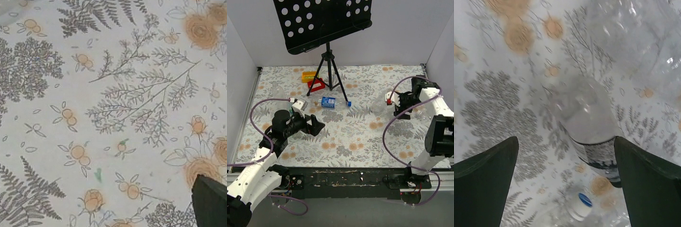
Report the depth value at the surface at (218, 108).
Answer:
41.0 cm.
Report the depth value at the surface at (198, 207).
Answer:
14.6 cm.
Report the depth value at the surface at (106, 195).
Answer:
32.6 cm.
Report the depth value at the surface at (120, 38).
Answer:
39.6 cm.
